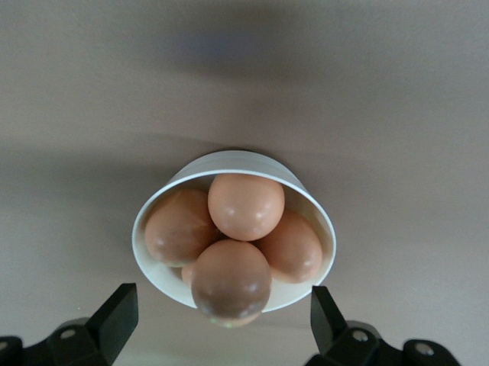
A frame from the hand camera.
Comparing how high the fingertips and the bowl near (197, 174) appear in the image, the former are lower.
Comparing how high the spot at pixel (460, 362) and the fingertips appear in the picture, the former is lower.
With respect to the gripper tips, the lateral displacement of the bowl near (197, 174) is 1.3 cm left.
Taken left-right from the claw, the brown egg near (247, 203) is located 1.1 cm right.
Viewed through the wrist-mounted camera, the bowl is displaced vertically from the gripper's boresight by 6.6 cm up.
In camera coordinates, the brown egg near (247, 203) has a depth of 15.2 cm.
